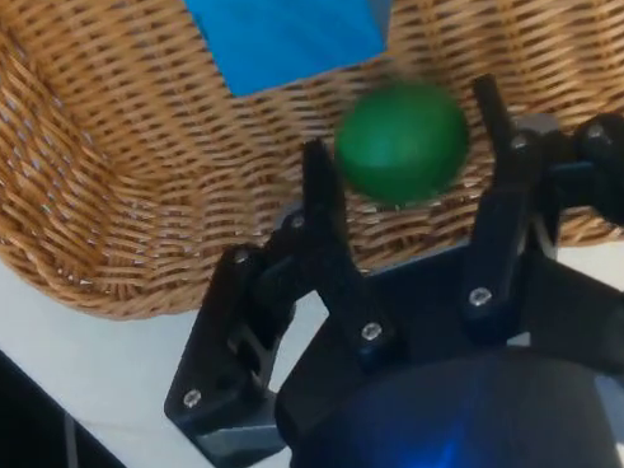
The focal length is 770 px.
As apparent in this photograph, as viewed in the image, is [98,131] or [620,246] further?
[620,246]

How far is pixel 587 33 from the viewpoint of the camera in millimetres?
269

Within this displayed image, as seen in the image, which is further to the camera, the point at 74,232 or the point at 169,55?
the point at 74,232

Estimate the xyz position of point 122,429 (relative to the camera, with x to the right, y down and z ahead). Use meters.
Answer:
(-0.135, 0.139, 0.551)

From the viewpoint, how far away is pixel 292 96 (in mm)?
302

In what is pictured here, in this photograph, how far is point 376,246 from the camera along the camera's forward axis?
295mm

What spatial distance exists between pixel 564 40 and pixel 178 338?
28.4cm

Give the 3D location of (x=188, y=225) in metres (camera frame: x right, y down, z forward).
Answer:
(-0.053, -0.004, 0.334)

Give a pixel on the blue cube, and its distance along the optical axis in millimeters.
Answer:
[277,0], 212 millimeters

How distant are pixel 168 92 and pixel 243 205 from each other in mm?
55

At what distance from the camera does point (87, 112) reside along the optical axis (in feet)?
1.048

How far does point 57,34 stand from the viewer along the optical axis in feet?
0.960

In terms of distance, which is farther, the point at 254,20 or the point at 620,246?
the point at 620,246

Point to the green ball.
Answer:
(403, 141)

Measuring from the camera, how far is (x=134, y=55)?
29.6 cm

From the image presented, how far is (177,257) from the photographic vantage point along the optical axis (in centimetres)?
32.8

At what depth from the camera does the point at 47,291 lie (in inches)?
12.65

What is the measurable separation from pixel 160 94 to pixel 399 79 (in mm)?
94

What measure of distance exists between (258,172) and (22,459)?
0.536m
